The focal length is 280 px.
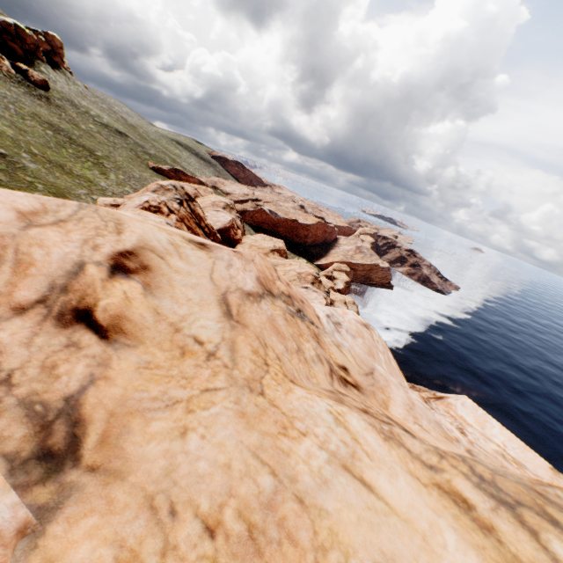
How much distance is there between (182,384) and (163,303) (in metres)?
1.87

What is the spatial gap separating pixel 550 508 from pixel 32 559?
786 cm

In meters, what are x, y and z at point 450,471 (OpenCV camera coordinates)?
(3.42, 3.85, 5.68)

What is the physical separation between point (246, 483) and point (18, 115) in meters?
64.8

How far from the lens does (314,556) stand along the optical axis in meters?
3.41

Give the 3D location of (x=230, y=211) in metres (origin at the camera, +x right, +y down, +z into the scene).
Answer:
(-10.79, -14.92, 60.06)

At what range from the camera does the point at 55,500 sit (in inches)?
109

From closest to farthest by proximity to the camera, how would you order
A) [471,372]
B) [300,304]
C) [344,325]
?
[300,304] < [344,325] < [471,372]

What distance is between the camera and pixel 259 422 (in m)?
4.88

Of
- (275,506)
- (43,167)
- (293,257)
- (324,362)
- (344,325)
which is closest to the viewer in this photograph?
(275,506)

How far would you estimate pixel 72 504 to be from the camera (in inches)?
111

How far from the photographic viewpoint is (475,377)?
5653 centimetres

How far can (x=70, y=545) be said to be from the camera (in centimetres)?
258

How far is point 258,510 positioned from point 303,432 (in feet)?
5.56

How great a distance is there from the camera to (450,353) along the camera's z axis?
62719 millimetres

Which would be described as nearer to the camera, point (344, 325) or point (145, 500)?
point (145, 500)

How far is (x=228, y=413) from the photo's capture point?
15.6 ft

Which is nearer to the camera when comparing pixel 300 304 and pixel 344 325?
pixel 300 304

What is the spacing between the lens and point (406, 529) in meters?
4.29

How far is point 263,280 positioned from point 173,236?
123 inches

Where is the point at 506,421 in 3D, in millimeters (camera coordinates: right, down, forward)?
(37352, 23318, 46781)

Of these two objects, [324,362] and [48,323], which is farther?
[324,362]

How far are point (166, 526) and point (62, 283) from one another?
4.02 m
